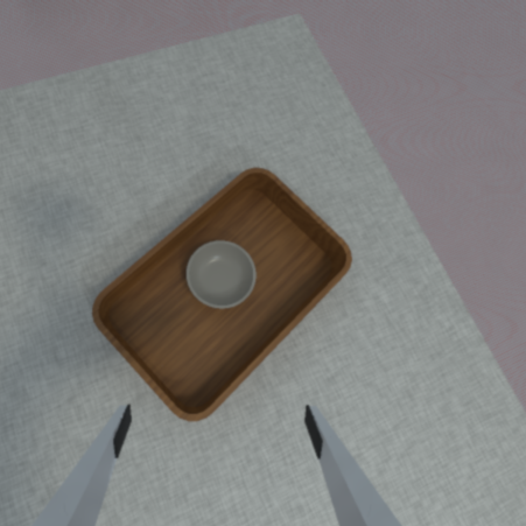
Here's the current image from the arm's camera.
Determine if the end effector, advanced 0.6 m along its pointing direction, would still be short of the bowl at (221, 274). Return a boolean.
false
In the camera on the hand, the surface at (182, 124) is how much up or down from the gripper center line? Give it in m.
up 0.177
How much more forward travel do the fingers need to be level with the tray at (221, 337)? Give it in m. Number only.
0.202
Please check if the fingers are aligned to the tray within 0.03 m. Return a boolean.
false
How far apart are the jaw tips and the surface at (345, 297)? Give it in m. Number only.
0.287
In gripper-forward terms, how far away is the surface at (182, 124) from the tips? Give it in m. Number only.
0.345
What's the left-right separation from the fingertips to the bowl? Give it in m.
right 0.002
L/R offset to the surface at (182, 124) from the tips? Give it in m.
left 0.049
